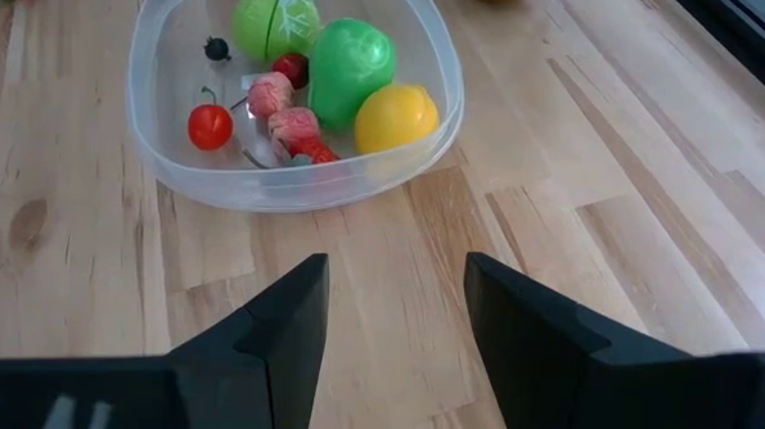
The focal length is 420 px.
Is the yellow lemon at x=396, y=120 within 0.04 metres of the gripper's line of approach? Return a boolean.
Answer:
True
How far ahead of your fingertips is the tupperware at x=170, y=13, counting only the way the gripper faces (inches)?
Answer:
6.8 inches.
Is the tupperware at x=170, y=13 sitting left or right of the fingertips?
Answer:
Left.
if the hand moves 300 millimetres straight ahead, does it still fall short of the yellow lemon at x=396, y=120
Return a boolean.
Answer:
False
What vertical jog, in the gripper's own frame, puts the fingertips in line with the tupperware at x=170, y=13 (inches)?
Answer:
2.9 inches up.
